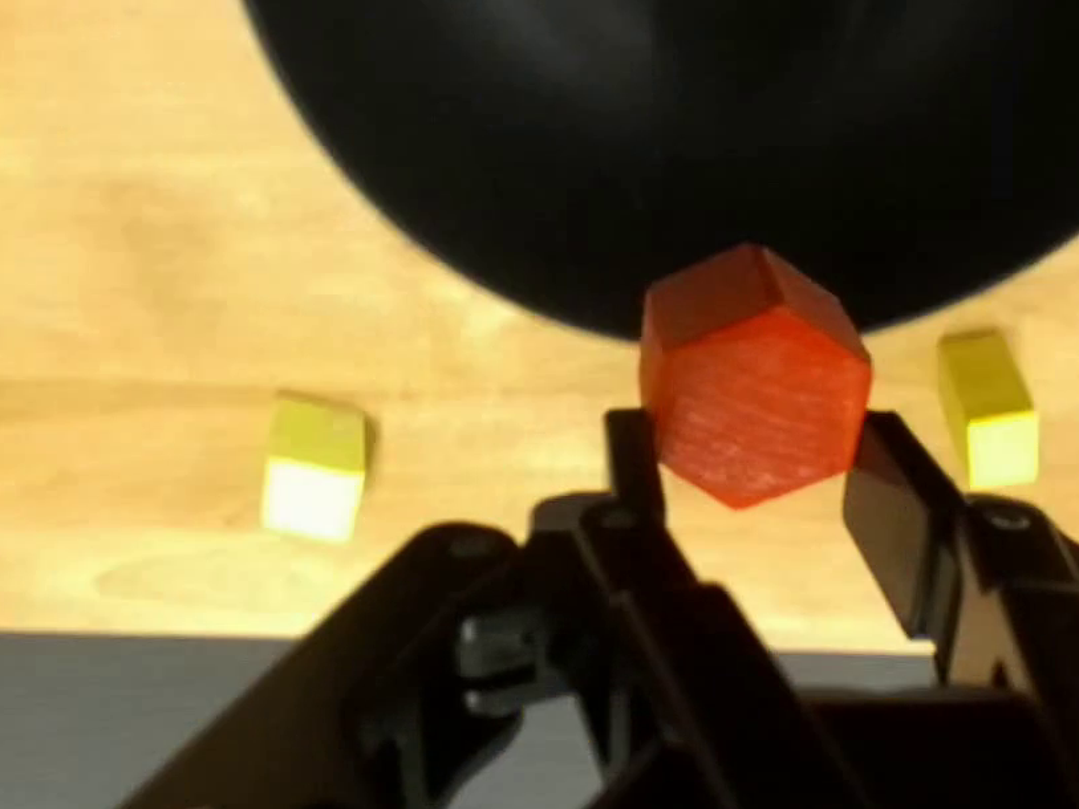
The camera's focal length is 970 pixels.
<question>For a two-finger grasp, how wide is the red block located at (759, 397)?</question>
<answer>The red block located at (759, 397) is approximately 3.7 cm in width.</answer>
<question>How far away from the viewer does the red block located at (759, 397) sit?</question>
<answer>Relative to the camera, the red block located at (759, 397) sits at a depth of 15.6 cm.</answer>
